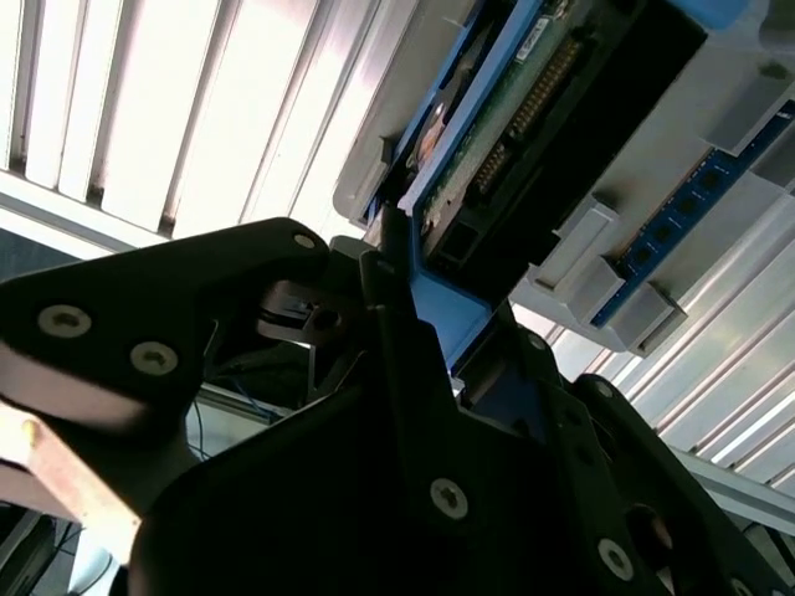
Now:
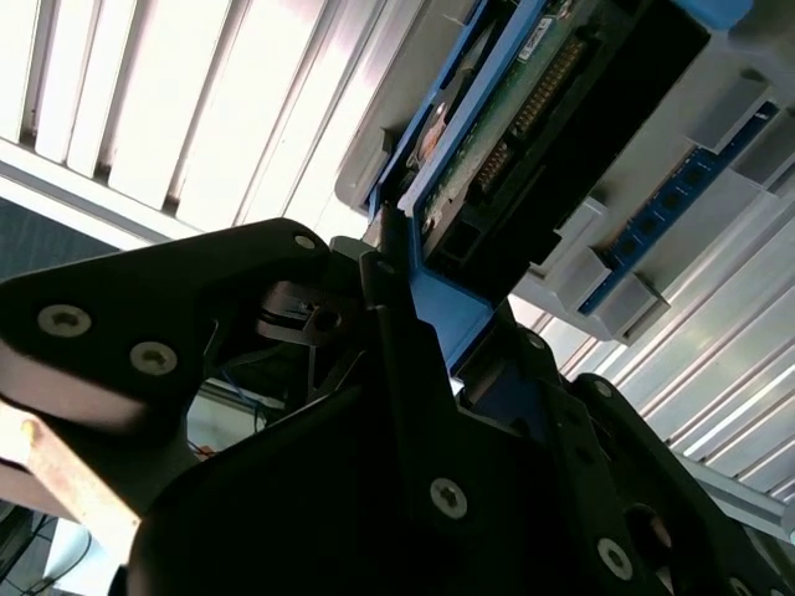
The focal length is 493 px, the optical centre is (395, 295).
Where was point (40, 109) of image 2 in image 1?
[28, 133]
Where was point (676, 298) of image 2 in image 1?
[694, 304]
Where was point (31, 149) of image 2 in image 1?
[22, 176]
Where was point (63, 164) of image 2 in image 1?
[55, 189]
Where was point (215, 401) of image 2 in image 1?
[230, 412]
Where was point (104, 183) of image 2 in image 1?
[98, 206]
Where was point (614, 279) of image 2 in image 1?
[628, 290]
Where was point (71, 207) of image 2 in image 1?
[65, 232]
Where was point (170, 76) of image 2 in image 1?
[159, 95]
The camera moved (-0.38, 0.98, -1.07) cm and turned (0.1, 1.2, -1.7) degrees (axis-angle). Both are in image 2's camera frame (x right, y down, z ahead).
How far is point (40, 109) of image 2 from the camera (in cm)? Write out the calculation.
In image 1: (28, 133)
Lens distortion: small
Without the rotation = (28, 133) rotated by (-0.1, -1.2, 1.7) degrees = (17, 120)
Parallax in x = 17 − 40 = -23 px
Pixels from centre = 17 − 395 = -378 px
Depth = (focal length × move right − pixels from centre × move ahead) / parallax = (493 × (-0.38) − (-378) × (-1.07)) / (-23) = (-187.34 − 404.46) / (-23) = -591.8 / (-23) = 25.7 cm
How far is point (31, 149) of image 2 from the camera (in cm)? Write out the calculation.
In image 1: (22, 176)
Lens distortion: small
Without the rotation = (22, 176) rotated by (-0.1, -1.2, 1.7) degrees = (9, 164)
Parallax in x = 9 − 31 = -22 px
Pixels from centre = 9 − 395 = -386 px
Depth = (focal length × move right − pixels from centre × move ahead) / parallax = (493 × (-0.38) − (-386) × (-1.07)) / (-22) = (-187.34 − 413.02) / (-22) = -600.36 / (-22) = 27.3 cm
